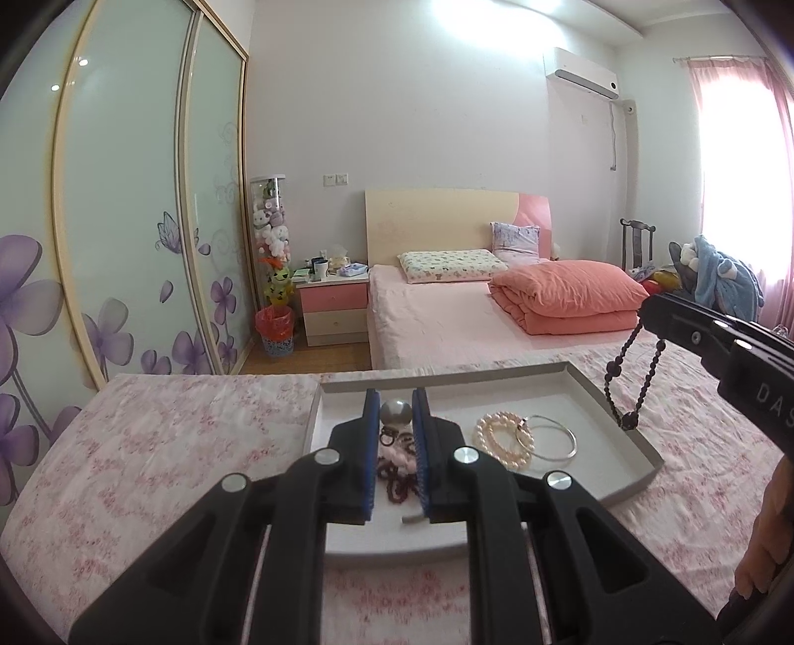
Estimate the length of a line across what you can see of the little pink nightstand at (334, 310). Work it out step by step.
True span: about 46.8 cm
Endpoints: (331, 275), (337, 344)
Span in the image = sqrt((337 - 331)^2 + (344 - 275)^2) = 69 px
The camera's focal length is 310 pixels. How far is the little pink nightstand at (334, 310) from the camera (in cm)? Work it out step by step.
Depth = focal length * true span / span in the image = 310 * 46.8 / 69 = 210.3 cm
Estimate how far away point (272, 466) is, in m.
0.26
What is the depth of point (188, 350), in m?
1.22
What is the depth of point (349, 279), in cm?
191.9
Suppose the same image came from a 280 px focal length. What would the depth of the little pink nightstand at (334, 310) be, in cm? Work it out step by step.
Depth = focal length * true span / span in the image = 280 * 46.8 / 69 = 189.9 cm
